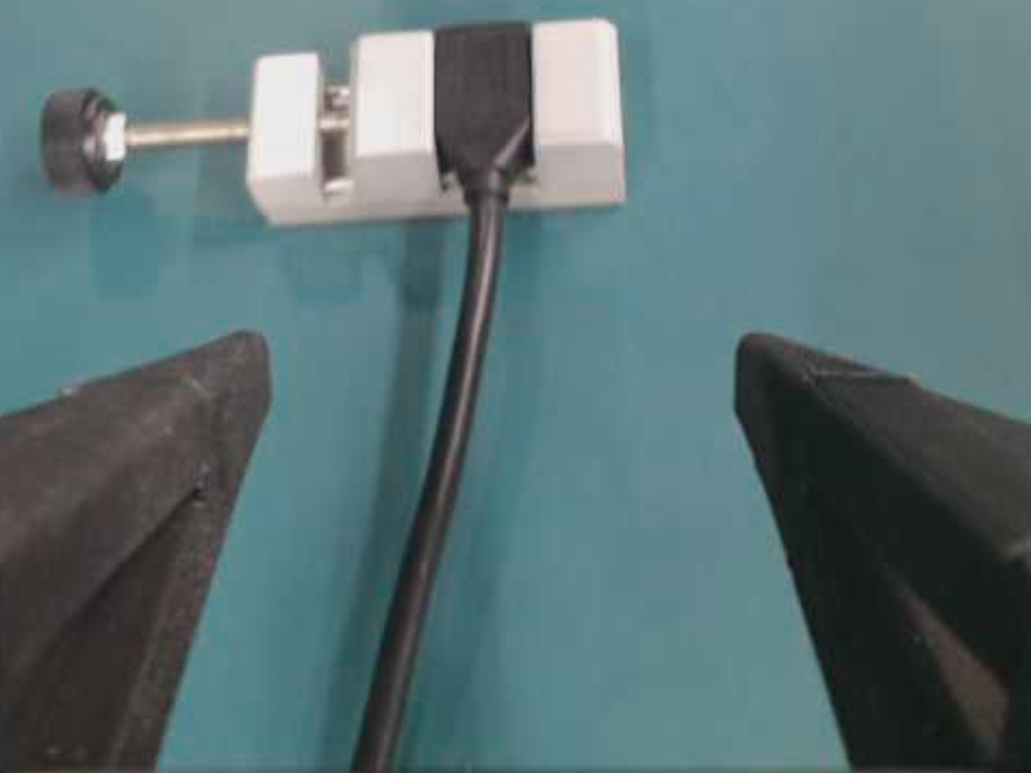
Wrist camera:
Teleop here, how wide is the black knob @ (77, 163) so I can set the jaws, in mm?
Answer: Approximately 11 mm
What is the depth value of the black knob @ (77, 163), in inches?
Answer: Approximately 9.9 in
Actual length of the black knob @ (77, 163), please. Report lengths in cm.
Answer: Approximately 1.8 cm
